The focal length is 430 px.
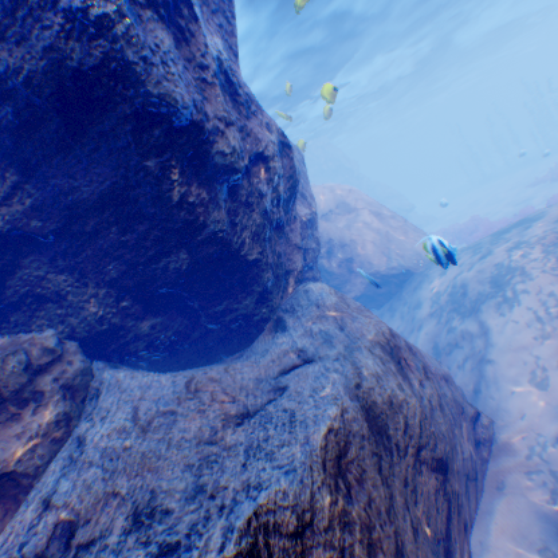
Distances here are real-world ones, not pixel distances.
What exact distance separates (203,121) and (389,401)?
3.32 meters

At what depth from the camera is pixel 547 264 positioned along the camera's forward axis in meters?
8.66

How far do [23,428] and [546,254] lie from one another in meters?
9.48

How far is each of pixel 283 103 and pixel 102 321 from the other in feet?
83.0

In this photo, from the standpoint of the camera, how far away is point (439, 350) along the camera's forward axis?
982 centimetres

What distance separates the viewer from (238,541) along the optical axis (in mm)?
2373

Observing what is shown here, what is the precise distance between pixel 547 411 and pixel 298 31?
18101 millimetres

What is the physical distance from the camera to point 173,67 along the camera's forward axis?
3910mm

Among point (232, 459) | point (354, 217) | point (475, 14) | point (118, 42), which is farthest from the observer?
point (475, 14)

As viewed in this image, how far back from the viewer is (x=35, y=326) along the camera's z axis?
5.20 meters

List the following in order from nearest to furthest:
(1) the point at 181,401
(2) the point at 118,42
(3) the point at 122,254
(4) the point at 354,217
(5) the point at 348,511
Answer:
(5) the point at 348,511 < (2) the point at 118,42 < (1) the point at 181,401 < (3) the point at 122,254 < (4) the point at 354,217

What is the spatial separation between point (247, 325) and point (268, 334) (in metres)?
0.64

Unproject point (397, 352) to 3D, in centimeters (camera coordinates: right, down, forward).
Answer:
(146, 89, 539)

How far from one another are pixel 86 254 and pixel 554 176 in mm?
29621

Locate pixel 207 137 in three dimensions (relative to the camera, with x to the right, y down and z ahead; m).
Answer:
(-0.75, -1.49, 4.40)

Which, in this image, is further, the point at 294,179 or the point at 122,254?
the point at 294,179

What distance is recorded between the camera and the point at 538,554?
5.22 m

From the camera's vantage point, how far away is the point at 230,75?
531 cm

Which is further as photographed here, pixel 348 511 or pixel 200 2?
pixel 200 2

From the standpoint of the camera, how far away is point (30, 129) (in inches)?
157

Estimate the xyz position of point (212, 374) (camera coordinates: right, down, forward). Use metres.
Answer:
(-0.72, 1.03, 4.71)

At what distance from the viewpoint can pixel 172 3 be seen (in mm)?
4087
